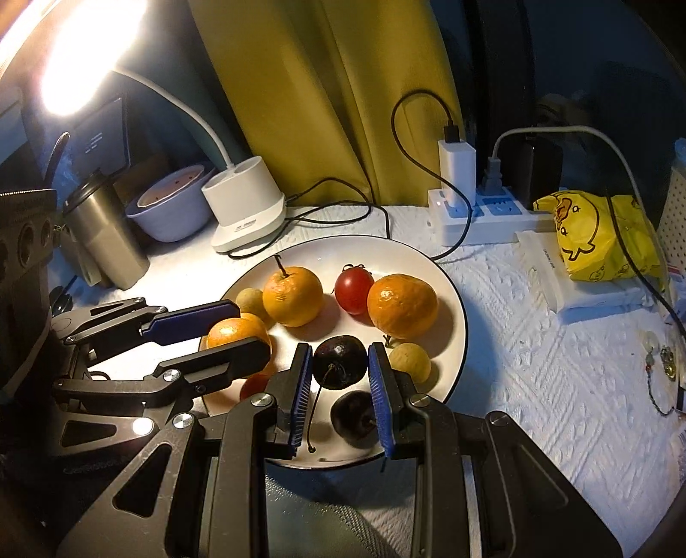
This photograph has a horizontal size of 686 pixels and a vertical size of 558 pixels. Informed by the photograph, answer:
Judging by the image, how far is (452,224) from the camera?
0.695 feet

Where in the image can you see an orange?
(236,333)

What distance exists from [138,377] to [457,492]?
0.261 metres

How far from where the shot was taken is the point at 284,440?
0.066 metres

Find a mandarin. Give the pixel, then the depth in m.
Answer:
(402,305), 0.141 m

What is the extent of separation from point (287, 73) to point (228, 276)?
0.718 feet

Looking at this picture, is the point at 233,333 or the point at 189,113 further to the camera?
the point at 189,113

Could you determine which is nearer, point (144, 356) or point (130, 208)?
point (144, 356)

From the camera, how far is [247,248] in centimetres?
29.3

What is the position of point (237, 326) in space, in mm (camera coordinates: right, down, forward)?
(-61, 27, 148)

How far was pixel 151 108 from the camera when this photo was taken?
0.298 metres

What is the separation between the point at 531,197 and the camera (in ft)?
0.613

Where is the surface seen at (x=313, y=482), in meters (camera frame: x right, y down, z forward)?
(-0.014, 0.109, 0.112)

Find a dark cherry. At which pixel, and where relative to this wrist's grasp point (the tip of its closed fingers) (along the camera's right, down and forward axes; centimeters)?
[340, 363], offset (-0.1, 0.1, -1.1)

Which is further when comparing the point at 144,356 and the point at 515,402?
the point at 144,356

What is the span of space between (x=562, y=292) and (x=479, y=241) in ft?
0.302

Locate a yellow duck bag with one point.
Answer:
[600,236]

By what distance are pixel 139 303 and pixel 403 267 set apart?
185 mm

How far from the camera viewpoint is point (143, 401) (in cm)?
6.9

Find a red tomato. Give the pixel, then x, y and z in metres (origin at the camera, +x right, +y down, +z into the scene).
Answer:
(354, 291), at (0.010, 0.006, 0.172)

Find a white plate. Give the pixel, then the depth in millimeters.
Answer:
(433, 271), 170 millimeters

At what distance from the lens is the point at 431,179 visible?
252 mm

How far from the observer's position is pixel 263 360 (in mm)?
119
